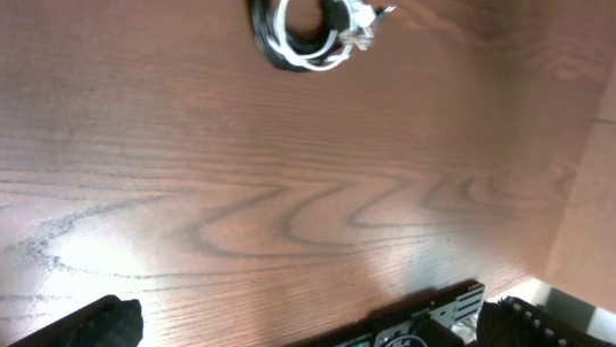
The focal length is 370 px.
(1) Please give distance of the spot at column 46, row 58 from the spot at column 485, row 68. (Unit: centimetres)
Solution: Around 50.7 centimetres.
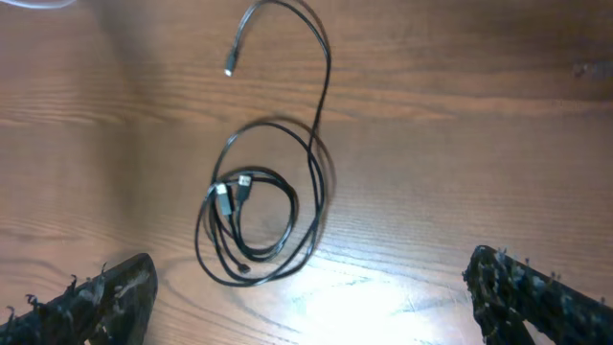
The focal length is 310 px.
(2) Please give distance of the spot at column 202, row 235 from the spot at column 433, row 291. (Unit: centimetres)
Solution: Around 29.0 centimetres.
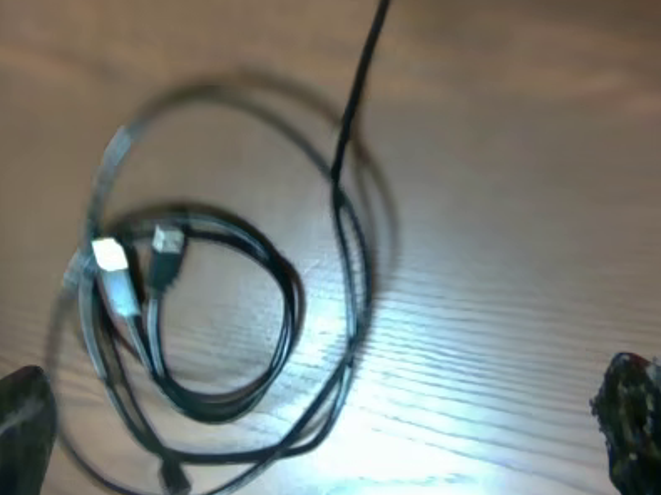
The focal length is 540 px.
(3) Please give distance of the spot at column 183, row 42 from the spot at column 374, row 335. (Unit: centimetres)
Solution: Around 16.7 centimetres.
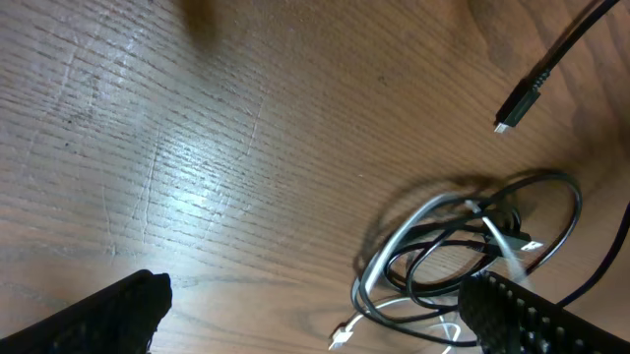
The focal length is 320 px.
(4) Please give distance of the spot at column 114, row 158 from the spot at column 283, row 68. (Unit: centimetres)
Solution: Around 8.6 centimetres.
